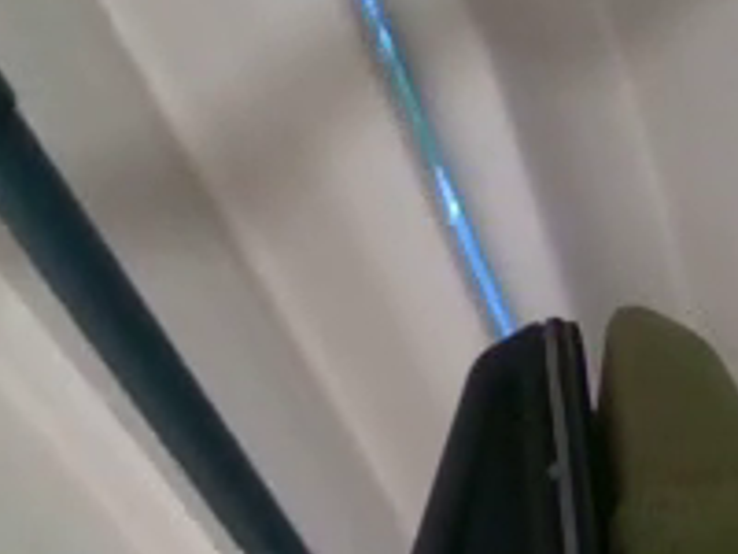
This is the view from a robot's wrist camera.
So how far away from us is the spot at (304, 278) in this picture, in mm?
655 mm

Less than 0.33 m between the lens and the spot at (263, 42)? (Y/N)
N

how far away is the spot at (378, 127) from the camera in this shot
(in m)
0.592 m

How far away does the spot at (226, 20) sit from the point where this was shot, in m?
0.552 m

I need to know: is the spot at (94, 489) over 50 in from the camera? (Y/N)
N

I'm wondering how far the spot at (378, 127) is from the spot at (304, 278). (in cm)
10.4 cm

